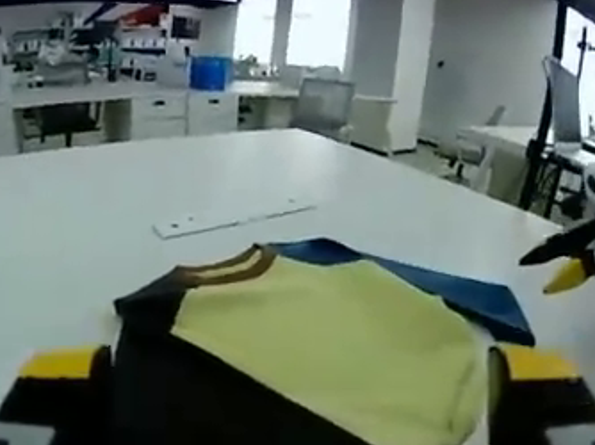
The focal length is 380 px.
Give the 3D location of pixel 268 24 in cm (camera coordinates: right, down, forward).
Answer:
(-50.4, -338.4, 577.0)

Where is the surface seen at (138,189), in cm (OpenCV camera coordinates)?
(-31.1, -6.1, 68.4)

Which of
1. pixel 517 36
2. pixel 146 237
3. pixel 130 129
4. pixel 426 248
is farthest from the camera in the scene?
pixel 517 36

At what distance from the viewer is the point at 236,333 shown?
1.160ft

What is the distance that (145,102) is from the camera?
7.294ft

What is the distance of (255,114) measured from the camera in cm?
350.1

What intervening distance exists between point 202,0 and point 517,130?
5.75 metres

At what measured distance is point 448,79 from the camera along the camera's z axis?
190.69 inches

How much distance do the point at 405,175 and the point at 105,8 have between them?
6.68 metres

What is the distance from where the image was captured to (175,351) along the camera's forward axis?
306mm

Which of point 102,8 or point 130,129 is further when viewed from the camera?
point 102,8

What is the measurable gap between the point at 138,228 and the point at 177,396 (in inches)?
13.22

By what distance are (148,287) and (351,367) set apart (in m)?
0.24

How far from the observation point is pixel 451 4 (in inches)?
176.20

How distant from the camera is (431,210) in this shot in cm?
73.1

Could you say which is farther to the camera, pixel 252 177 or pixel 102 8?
pixel 102 8

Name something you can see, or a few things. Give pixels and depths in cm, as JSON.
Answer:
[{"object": "folded garment", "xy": [309, 346], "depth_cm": 34.9}]

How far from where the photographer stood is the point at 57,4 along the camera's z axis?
15.944 feet
